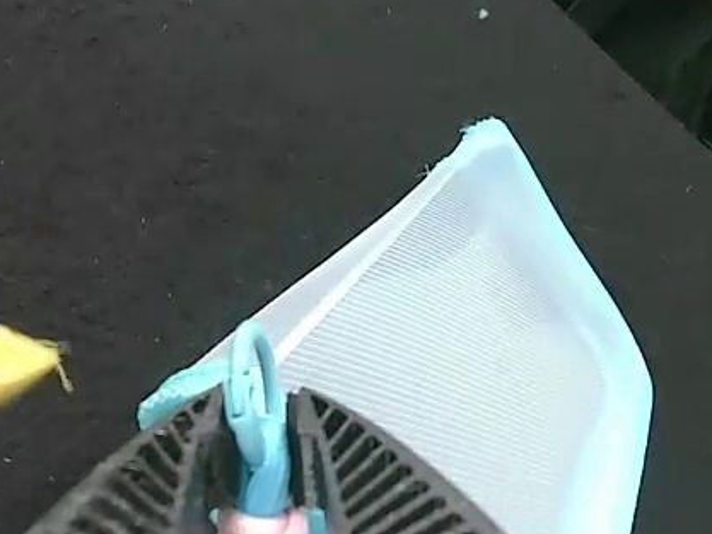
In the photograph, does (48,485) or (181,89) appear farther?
(181,89)

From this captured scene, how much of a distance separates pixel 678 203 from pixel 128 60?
0.899 ft

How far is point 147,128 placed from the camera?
0.993 feet

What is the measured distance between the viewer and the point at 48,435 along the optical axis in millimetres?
231

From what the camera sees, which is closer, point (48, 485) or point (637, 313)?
point (48, 485)

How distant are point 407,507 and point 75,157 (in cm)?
22.8

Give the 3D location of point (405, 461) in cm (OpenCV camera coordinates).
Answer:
(0.7, 2.7, 10.6)

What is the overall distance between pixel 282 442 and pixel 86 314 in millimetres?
153

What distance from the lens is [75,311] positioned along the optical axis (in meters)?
0.254

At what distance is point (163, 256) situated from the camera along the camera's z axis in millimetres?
275

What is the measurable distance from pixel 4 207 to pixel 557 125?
10.43 inches

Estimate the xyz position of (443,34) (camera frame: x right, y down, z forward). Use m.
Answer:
(0.044, -0.117, 0.403)

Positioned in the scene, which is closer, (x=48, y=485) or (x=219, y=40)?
(x=48, y=485)

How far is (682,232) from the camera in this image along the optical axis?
0.392 metres

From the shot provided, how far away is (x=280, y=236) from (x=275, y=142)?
0.154 ft

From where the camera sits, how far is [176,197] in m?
0.291

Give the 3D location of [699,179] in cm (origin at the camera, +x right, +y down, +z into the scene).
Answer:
(17.9, -4.5, 42.0)

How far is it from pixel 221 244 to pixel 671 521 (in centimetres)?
20.4

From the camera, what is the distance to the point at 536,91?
1.337ft

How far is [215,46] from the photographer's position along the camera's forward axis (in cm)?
34.0

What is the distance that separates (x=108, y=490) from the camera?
0.099m
